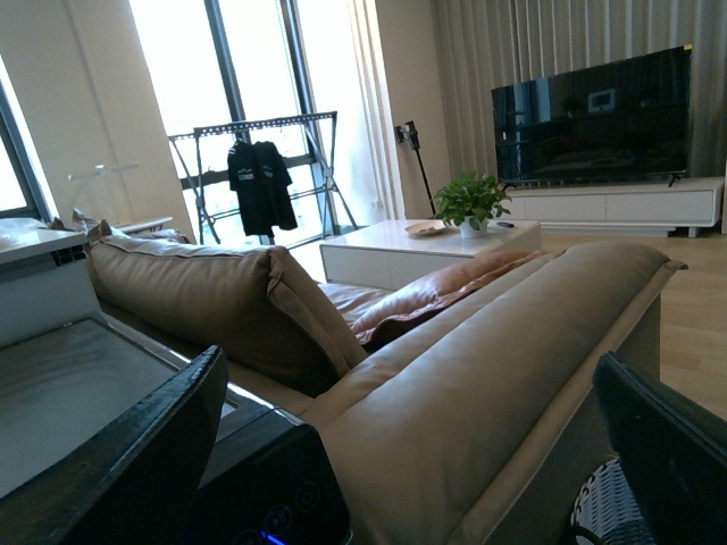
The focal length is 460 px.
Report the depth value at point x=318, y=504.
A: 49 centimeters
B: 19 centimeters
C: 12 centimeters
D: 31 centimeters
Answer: D: 31 centimeters
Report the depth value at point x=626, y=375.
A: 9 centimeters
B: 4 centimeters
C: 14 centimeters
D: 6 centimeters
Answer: A: 9 centimeters
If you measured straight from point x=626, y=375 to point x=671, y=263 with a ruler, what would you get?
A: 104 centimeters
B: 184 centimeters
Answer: A: 104 centimeters
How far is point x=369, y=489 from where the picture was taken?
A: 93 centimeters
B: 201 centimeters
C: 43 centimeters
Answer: C: 43 centimeters
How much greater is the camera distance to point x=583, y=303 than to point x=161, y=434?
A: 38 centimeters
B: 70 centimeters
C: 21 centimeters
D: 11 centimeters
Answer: B: 70 centimeters
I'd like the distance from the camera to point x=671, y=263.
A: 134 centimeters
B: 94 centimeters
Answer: B: 94 centimeters
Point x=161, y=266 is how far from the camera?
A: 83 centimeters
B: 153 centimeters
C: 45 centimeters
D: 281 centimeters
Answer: A: 83 centimeters
